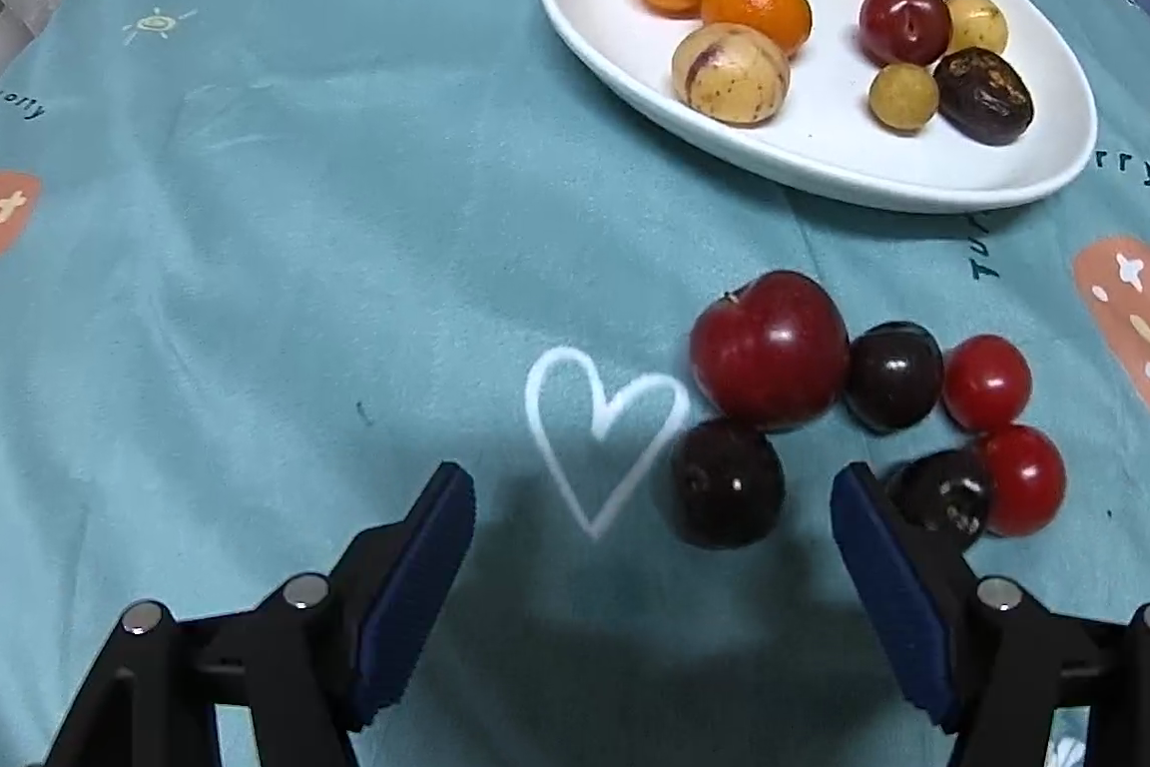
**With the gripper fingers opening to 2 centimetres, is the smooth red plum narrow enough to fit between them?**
Nope

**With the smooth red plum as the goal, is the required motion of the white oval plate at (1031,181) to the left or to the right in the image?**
Left

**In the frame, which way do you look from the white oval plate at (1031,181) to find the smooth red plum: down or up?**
Down

